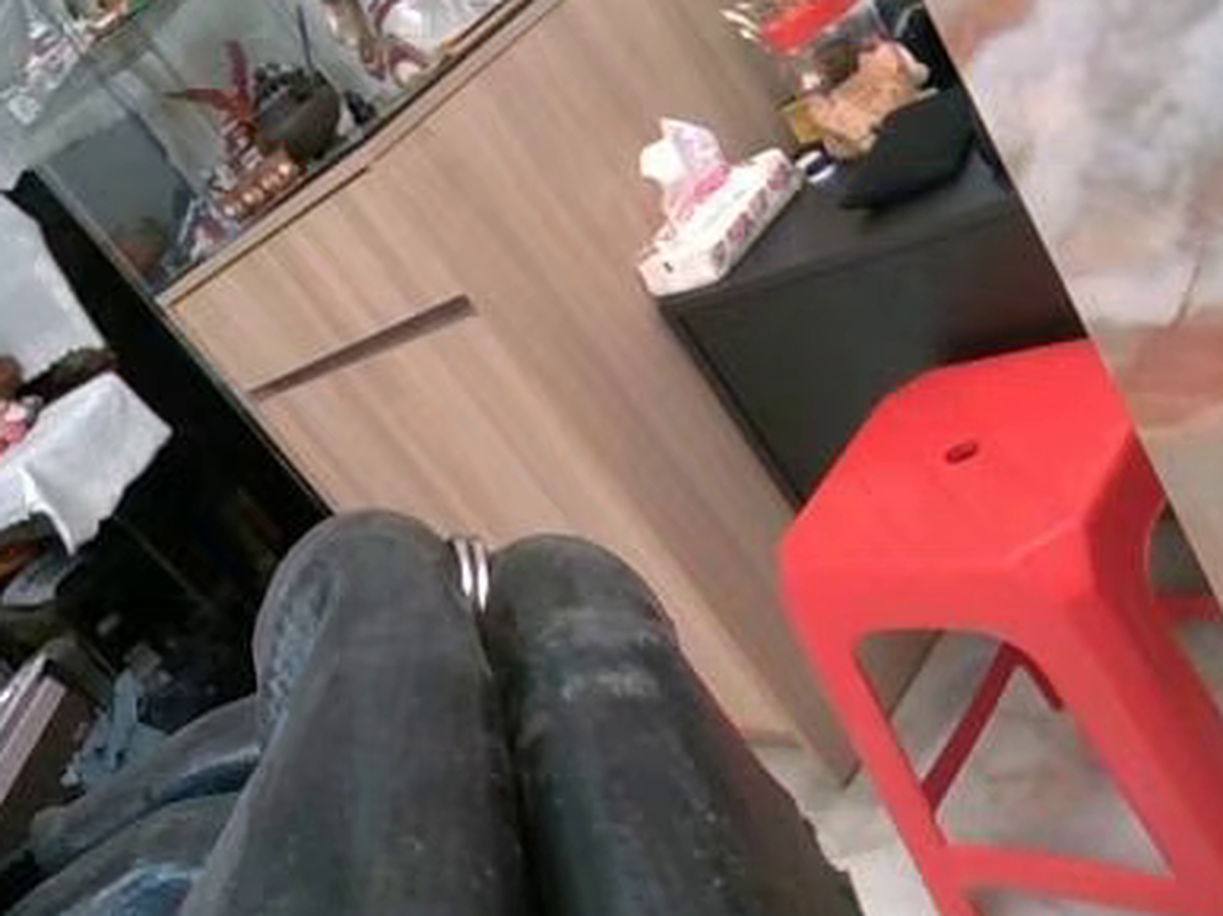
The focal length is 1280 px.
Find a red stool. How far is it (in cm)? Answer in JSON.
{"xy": [993, 505], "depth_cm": 78.7}
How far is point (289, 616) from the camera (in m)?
0.09
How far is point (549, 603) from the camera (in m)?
0.08
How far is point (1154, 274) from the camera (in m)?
0.30
